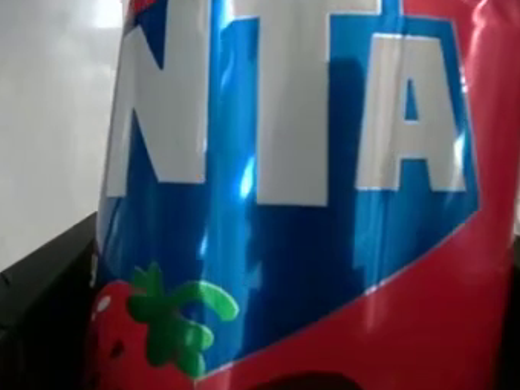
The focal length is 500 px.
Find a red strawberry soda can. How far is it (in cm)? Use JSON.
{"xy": [303, 242], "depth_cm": 5.8}
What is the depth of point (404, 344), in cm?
5.7
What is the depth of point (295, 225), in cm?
5.8
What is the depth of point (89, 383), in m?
0.069
